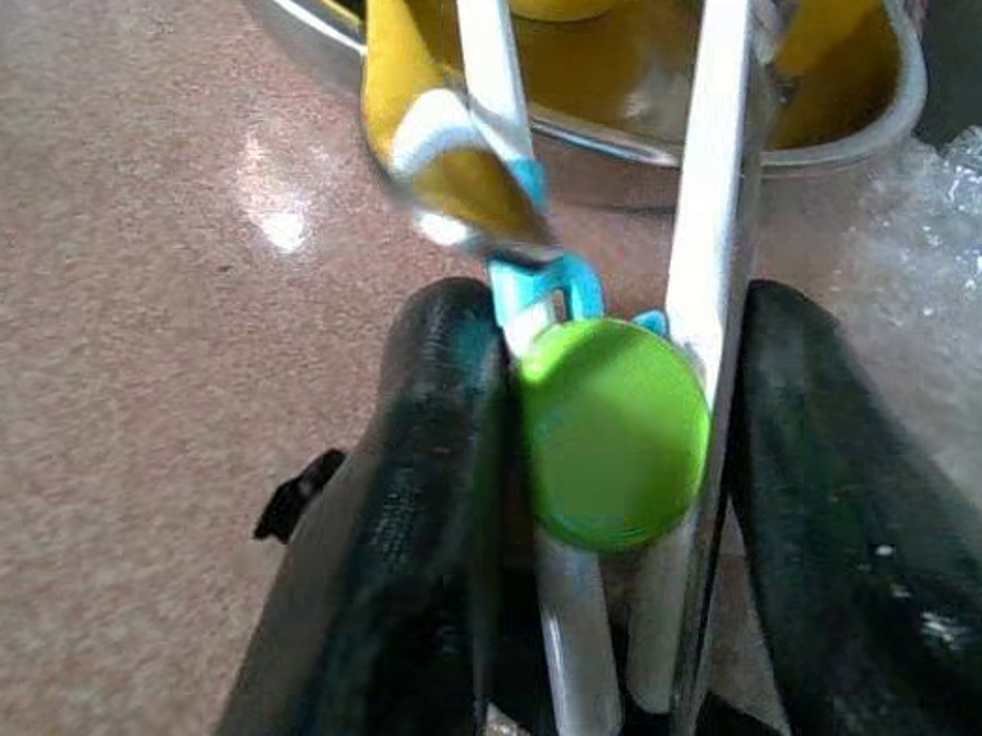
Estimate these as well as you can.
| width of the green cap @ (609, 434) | 19 mm |
